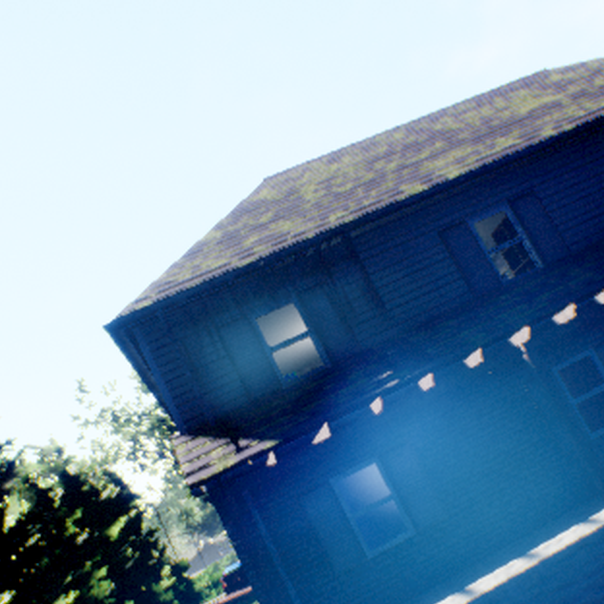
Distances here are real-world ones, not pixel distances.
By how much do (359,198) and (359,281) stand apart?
236 cm

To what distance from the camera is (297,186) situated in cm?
1695

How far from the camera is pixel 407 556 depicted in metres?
10.7

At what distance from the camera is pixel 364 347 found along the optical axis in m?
12.1

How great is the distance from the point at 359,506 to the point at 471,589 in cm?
1107

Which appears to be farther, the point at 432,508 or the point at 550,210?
the point at 550,210

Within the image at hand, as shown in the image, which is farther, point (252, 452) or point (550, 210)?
point (550, 210)

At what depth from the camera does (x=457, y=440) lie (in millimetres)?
11578

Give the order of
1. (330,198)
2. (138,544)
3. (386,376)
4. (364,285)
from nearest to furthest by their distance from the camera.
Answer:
(386,376), (364,285), (330,198), (138,544)

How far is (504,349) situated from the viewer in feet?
31.3

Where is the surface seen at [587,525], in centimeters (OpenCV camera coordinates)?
(308, 241, 632)

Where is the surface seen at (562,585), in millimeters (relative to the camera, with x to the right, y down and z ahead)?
(2716, 2950, 6023)

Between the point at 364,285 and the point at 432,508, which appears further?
the point at 364,285

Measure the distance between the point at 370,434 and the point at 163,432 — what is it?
46.4 meters

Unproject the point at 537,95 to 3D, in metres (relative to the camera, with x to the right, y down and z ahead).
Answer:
(6.57, -5.59, 18.09)

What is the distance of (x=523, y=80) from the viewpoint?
68.4 ft

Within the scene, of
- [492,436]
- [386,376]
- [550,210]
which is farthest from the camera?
[550,210]

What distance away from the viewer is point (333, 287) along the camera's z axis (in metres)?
12.5

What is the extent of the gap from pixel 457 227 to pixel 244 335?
16.4ft

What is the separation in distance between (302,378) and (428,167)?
605 centimetres

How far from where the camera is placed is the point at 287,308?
49.7 ft

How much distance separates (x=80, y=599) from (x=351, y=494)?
8.46 meters
